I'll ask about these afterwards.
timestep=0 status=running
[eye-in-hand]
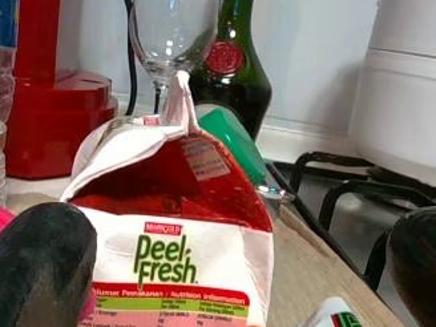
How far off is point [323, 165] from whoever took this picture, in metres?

Close to 0.509 meters.

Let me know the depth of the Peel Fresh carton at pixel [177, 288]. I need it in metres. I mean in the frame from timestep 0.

Estimated at 0.150 meters.

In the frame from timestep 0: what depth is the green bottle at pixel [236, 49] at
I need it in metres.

Looks like 0.496 meters.

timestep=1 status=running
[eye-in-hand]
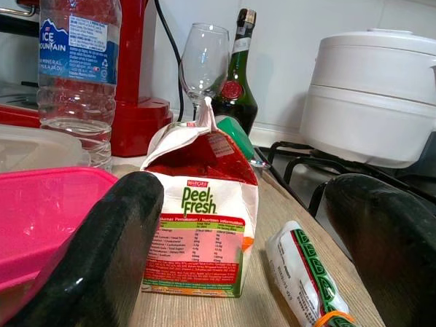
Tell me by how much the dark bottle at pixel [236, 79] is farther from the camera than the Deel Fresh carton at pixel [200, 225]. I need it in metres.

0.338 meters.

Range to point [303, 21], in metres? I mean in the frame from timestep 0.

Maybe 0.592 meters.

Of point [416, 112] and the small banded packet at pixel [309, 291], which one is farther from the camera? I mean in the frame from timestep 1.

Probably point [416, 112].

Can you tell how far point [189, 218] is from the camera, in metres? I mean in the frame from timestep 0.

Point [189, 218] sits about 0.150 meters away.

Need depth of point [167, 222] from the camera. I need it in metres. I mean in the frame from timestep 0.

Depth: 0.147 meters.

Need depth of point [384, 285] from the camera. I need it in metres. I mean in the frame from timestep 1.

The depth is 0.072 meters.

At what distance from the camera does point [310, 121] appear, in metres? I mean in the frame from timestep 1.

Close to 0.451 meters.

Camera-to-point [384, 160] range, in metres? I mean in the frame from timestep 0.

I'd say 0.447 meters.

